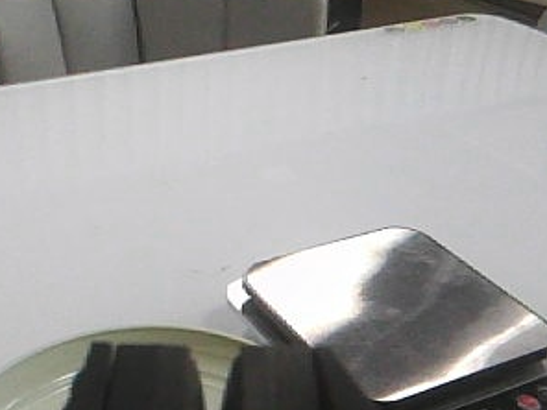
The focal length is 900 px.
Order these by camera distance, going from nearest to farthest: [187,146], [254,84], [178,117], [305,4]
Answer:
[187,146] → [178,117] → [254,84] → [305,4]

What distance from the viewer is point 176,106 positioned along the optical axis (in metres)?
0.867

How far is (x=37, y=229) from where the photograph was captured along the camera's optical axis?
65.1cm

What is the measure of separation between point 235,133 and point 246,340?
1.141ft

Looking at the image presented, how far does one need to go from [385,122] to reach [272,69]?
0.557 feet

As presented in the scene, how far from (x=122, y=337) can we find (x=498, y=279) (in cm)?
26.7

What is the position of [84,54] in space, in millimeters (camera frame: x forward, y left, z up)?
(1215, 257, 205)

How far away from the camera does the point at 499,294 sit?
545 millimetres

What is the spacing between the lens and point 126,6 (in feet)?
4.096

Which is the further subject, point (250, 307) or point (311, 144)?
point (311, 144)

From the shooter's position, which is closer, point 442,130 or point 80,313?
point 80,313

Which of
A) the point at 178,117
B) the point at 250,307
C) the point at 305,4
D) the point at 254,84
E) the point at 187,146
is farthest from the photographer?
the point at 305,4

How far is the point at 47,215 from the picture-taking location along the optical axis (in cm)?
67.1

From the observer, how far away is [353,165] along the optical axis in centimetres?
77.4

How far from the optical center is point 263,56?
1.005 metres

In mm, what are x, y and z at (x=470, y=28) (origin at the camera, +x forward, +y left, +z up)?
(1126, -239, 216)

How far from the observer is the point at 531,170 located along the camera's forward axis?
2.564 feet

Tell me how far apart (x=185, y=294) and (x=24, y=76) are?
0.623m

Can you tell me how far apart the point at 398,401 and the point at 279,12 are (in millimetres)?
873

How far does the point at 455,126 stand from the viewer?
2.810ft

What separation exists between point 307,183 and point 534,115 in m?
0.276

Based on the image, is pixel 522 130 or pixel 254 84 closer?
pixel 522 130

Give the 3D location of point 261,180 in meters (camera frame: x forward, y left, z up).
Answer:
(0.741, 0.010, 0.020)
